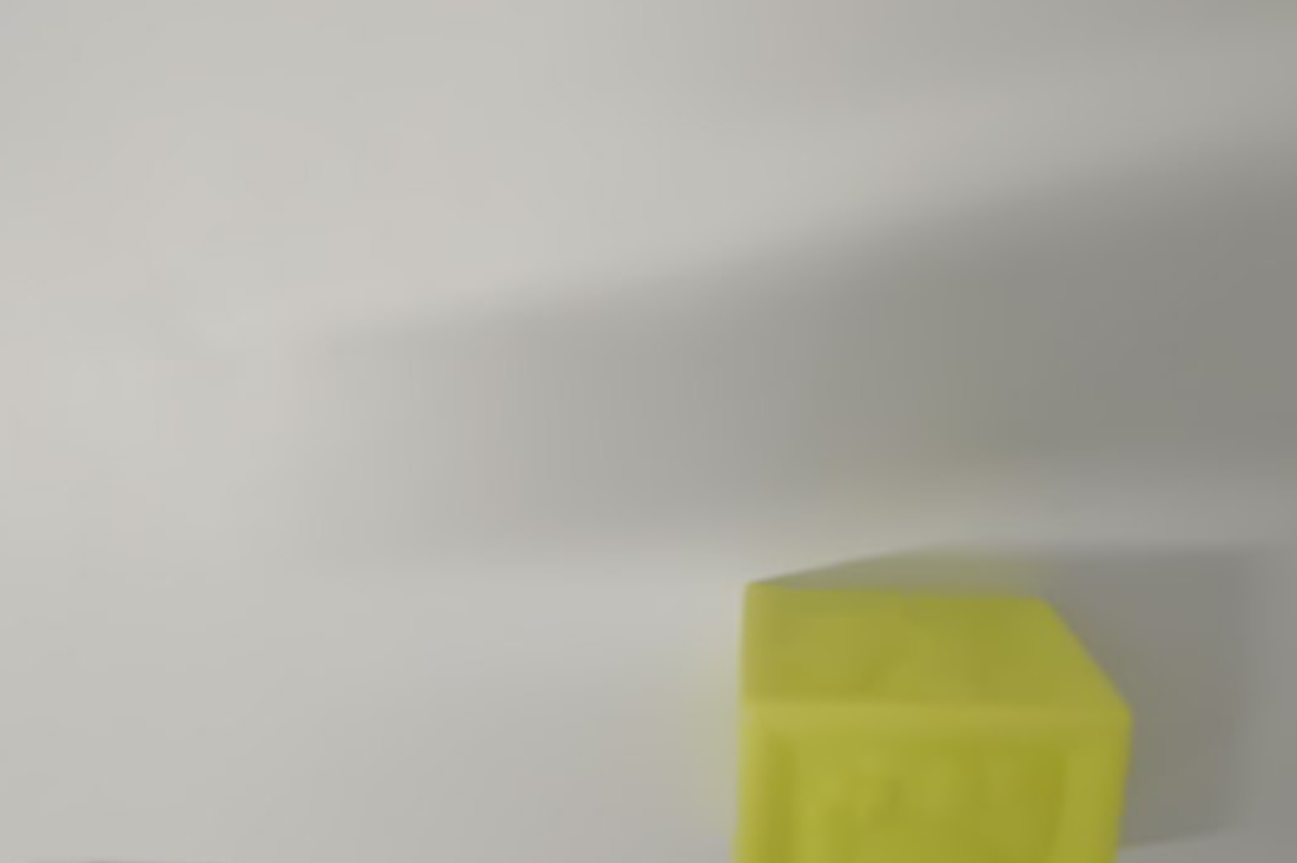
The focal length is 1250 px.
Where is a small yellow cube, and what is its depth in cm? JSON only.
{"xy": [933, 757], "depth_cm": 17.6}
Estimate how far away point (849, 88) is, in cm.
19.7
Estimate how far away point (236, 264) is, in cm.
20.7
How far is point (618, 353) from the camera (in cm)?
21.1
